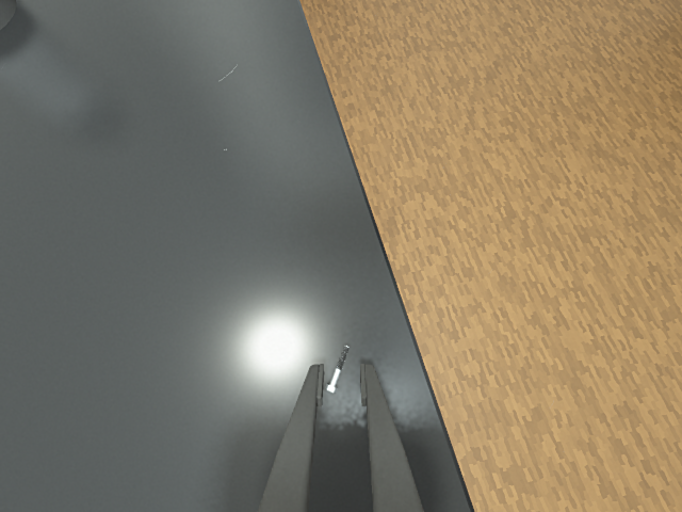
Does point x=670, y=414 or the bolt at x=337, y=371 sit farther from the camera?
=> point x=670, y=414
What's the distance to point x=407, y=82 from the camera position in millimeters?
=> It's roughly 1051 mm from the lens.
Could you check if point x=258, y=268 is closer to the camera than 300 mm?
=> yes
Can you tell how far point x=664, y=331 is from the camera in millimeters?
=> Somewhere near 768 mm.
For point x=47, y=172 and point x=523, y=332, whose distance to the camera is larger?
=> I'd go with point x=523, y=332.
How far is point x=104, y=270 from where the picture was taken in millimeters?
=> Point x=104, y=270 sits about 159 mm away.
